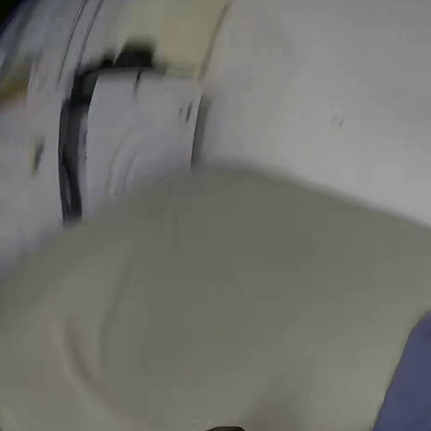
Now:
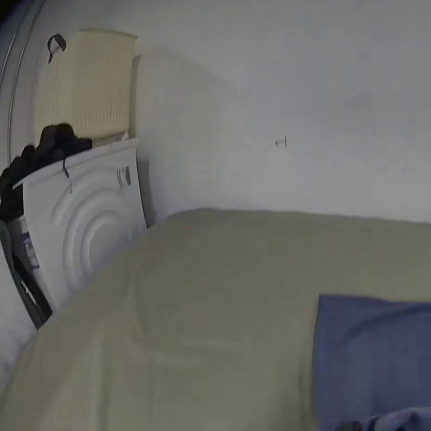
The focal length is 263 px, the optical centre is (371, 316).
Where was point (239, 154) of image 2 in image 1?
[296, 123]
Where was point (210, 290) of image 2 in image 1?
[243, 224]
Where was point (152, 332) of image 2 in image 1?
[182, 241]
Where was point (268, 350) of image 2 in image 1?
[283, 280]
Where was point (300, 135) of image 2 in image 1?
[356, 121]
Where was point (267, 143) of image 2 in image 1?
[324, 120]
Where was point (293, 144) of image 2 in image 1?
[348, 127]
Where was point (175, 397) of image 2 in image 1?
[189, 293]
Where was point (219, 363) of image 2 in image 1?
[236, 278]
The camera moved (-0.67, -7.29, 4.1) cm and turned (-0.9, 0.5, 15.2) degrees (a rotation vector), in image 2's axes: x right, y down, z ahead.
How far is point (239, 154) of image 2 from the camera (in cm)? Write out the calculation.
Match in image 1: (296, 123)
Lens distortion: too large to triangulate
Depth by eye ≈ 81.2 cm
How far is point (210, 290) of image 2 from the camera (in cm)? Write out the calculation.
Match in image 1: (243, 224)
Lens distortion: too large to triangulate
Depth by eye ≈ 44.8 cm
